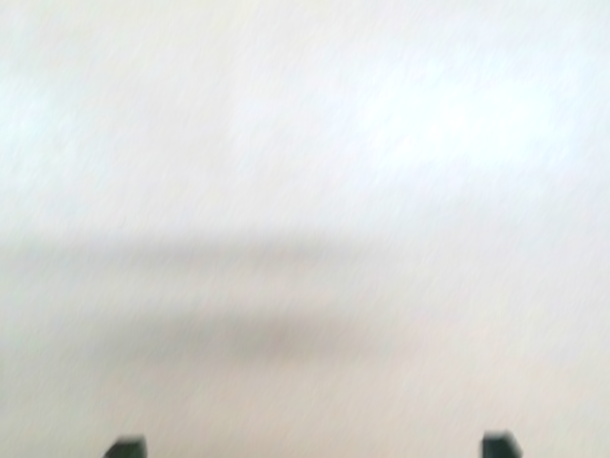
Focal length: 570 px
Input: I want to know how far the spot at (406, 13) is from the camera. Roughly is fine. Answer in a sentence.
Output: Its depth is about 538 mm.
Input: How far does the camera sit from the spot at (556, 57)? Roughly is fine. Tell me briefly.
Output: Roughly 526 mm from the viewpoint.
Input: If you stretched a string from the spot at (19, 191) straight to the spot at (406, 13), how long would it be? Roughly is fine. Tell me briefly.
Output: approx 423 mm
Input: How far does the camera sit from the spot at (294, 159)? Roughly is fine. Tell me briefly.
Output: Somewhere near 563 mm.
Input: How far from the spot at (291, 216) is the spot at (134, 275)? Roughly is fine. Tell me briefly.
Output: About 171 mm, straight-line.
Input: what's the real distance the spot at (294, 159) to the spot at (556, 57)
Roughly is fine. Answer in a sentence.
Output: I get 272 mm.
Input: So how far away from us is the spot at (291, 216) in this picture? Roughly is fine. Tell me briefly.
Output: Close to 569 mm.
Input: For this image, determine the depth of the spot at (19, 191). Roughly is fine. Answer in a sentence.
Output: That's 595 mm.
